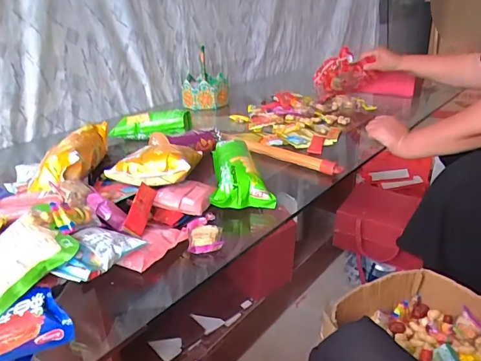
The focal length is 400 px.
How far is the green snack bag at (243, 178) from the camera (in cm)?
75.5
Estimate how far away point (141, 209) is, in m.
0.613
